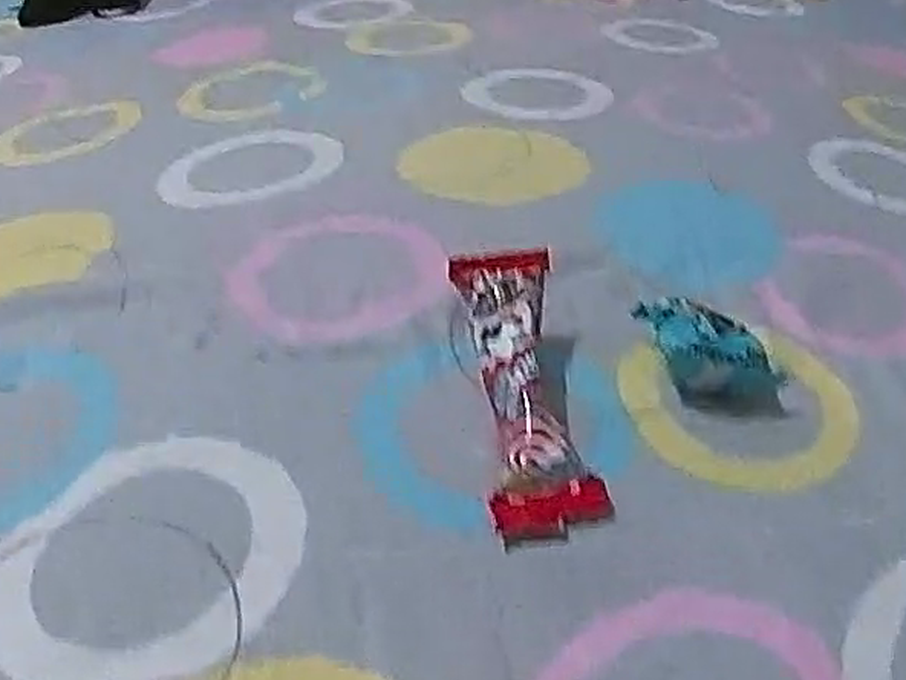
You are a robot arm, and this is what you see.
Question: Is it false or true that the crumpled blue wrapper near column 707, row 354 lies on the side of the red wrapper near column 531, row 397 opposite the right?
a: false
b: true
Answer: a

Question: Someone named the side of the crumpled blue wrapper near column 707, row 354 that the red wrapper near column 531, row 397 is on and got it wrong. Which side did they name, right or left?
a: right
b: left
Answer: a

